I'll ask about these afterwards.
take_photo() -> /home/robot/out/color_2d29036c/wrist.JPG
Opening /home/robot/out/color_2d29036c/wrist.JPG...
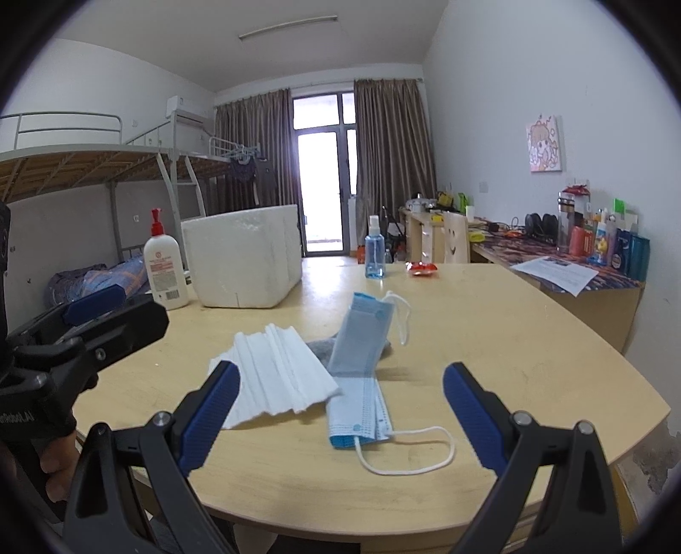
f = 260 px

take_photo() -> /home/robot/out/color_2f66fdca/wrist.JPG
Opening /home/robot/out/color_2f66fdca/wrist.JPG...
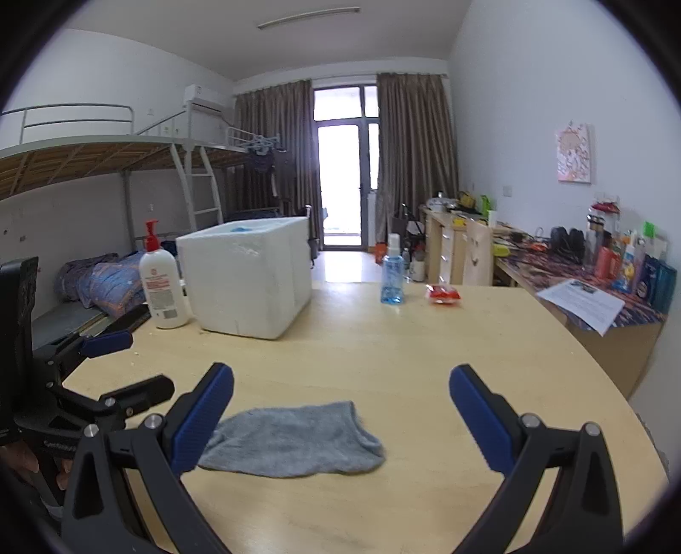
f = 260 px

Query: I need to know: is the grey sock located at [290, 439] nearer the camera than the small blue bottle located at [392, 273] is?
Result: yes
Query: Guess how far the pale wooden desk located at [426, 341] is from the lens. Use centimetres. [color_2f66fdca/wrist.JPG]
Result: about 35.9cm
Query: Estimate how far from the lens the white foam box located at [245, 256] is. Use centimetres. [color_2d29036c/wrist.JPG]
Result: about 38.7cm
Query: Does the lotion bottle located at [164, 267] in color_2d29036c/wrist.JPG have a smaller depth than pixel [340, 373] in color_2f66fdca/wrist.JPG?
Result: no
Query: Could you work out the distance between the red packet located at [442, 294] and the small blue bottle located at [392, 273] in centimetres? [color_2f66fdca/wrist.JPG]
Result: about 10.4cm
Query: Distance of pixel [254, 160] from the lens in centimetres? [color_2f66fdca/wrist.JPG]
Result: about 259.9cm
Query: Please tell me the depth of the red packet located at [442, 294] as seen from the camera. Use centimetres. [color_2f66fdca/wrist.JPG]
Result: about 45.8cm
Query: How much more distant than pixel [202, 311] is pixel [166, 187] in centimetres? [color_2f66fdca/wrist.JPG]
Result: about 202.0cm
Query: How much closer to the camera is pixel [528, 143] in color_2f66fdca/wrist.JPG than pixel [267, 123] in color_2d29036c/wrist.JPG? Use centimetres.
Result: 205.3cm
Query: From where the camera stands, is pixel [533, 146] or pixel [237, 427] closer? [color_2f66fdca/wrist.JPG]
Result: pixel [237, 427]
